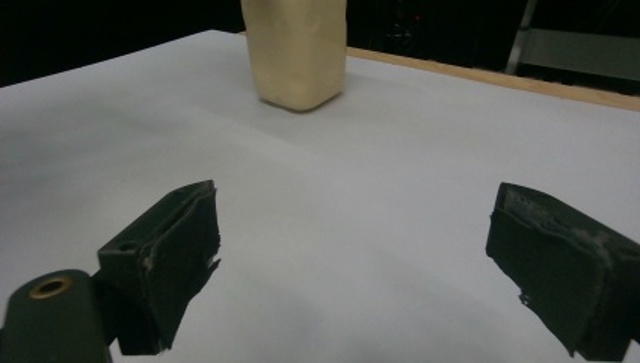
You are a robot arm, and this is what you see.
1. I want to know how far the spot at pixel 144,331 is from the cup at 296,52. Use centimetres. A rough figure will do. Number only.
28
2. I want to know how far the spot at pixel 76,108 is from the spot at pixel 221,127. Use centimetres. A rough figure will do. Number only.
19
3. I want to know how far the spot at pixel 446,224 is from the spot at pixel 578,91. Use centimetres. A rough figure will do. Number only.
33
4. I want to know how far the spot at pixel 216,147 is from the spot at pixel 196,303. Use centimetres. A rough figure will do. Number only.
16
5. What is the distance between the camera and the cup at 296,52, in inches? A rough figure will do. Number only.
12
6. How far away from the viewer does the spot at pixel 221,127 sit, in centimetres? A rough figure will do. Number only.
33
